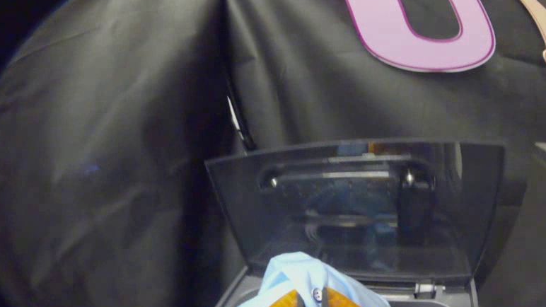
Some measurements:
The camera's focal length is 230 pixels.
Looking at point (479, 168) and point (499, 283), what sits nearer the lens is point (479, 168).
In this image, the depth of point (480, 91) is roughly 27.2 cm.
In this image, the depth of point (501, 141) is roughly 27.2 cm.
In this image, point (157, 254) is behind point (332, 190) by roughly 7.5 cm.
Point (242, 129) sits 49.2 cm from the camera.
